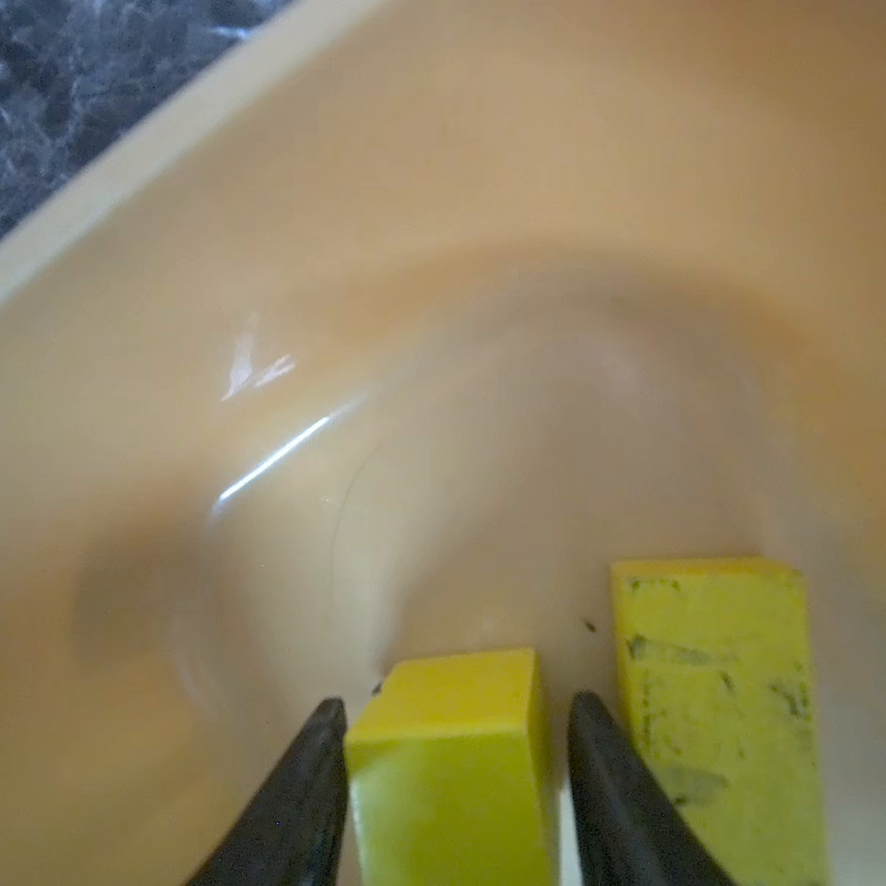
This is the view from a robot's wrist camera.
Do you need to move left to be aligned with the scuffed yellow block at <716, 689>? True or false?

false

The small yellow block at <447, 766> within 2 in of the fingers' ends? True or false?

true

